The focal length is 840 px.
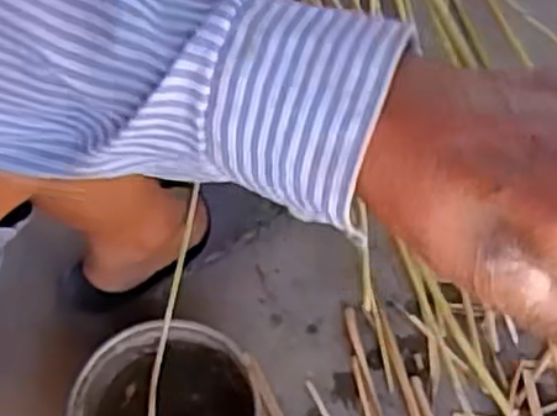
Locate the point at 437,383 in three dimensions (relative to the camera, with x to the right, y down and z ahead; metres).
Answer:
(0.154, 0.170, 0.803)

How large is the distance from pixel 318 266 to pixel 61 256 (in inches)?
9.76

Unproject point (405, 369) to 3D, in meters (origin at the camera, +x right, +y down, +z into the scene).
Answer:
(0.124, 0.158, 0.812)

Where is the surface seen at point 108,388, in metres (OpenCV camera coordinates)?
(-0.156, 0.166, 0.789)

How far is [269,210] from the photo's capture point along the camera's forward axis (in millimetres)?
845

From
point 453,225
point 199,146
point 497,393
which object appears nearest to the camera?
point 453,225

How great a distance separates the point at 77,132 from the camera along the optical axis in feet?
1.084

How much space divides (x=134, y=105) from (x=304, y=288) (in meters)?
0.562

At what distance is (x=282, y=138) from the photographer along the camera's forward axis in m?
0.284

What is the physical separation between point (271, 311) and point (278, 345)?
3.4 centimetres

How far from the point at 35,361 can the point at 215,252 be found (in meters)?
0.196

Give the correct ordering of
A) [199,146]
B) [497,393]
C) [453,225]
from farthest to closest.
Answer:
[497,393], [199,146], [453,225]

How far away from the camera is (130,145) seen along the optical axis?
12.16 inches

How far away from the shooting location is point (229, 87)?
28.2cm

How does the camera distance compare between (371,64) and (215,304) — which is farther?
(215,304)

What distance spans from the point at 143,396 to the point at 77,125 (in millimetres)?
516

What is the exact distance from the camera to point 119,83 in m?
0.304

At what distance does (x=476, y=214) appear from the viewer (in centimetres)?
27.1

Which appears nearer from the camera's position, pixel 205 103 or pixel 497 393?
pixel 205 103

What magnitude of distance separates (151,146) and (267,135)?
48 millimetres

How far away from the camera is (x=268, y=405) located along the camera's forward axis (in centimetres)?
79.5

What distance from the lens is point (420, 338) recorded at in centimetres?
81.9
